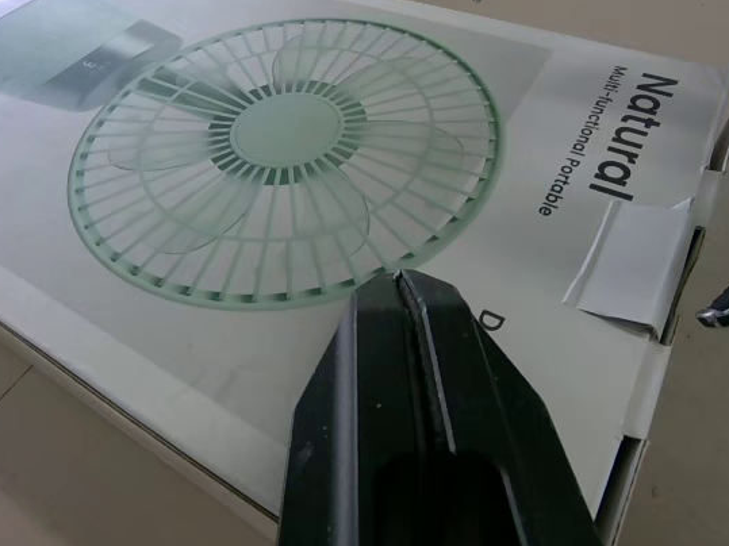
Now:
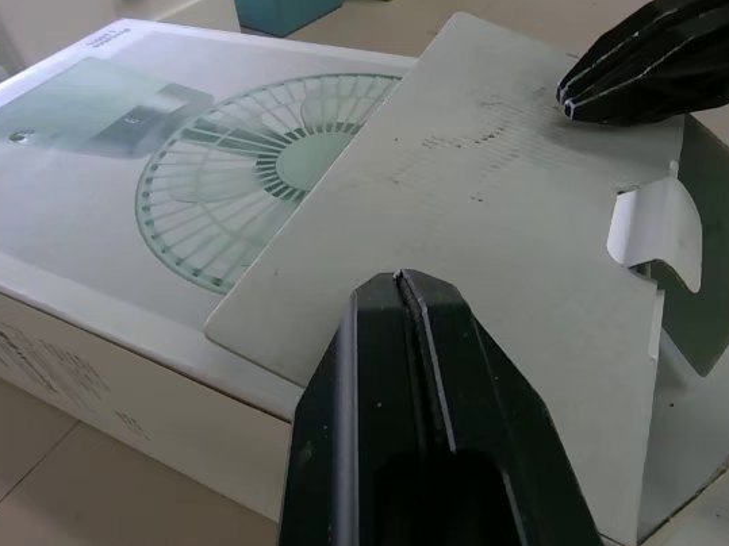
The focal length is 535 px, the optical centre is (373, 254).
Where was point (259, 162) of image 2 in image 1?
[212, 125]
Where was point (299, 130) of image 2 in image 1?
[266, 87]
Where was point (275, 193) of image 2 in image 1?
[221, 166]
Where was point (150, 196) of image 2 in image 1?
[88, 159]
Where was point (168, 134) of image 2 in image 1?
[123, 83]
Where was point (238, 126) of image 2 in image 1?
[200, 78]
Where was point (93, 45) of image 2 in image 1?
out of view
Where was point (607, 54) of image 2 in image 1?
moved
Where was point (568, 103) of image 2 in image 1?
moved
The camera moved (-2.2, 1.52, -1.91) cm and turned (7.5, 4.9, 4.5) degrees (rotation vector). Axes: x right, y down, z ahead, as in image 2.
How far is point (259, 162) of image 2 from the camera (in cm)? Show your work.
Same point in image 1: (212, 125)
Lens distortion: small
Corrected for the turn = (212, 125) rotated by (-7.5, -4.9, -4.5) degrees = (158, 209)
Shift in x = 158 - 259 = -101 px
Pixels from centre = 158 - 373 = -215 px
Depth = (focal length * move right - pixels from centre * move ahead) / shift = (535 * (-2.2) - (-215) * (-1.91)) / (-101) = (-1177 - 410.65) / (-101) = -1587.65 / (-101) = 15.7 cm
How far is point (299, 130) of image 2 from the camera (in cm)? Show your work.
Same point in image 1: (266, 87)
Lens distortion: small
Corrected for the turn = (266, 87) rotated by (-7.5, -4.9, -4.5) degrees = (211, 169)
Shift in x = 211 - 299 = -88 px
Pixels from centre = 211 - 373 = -162 px
Depth = (focal length * move right - pixels from centre * move ahead) / shift = (535 * (-2.2) - (-162) * (-1.91)) / (-88) = (-1177 - 309.42) / (-88) = -1486.42 / (-88) = 16.9 cm
